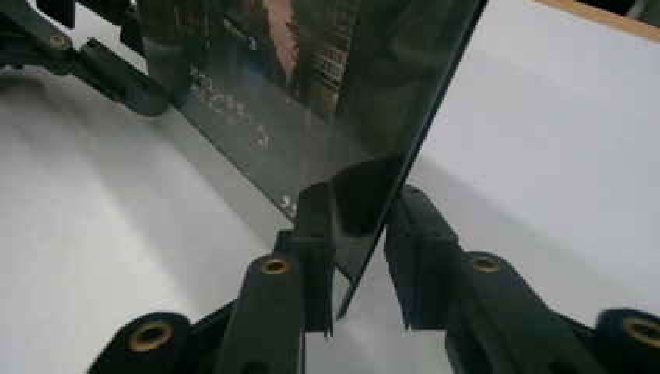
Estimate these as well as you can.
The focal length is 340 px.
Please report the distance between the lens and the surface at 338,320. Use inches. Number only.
5.4

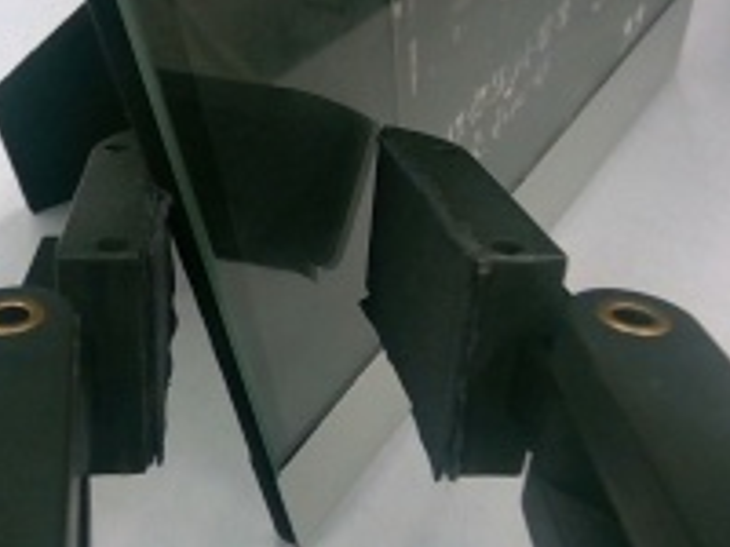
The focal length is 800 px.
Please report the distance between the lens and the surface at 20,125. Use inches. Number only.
6.3

